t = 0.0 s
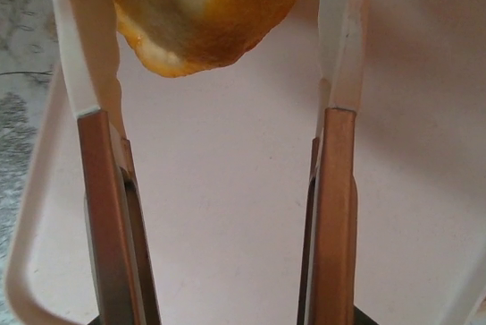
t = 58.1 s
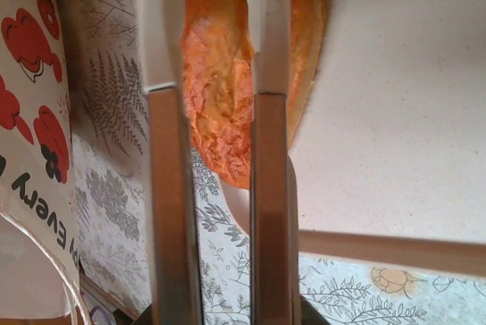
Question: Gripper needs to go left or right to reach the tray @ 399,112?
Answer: Right.

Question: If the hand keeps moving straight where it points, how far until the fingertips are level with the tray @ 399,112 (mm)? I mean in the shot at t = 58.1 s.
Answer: 68mm.

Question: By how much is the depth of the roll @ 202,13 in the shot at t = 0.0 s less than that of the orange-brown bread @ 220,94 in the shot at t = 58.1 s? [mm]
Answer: 57mm.

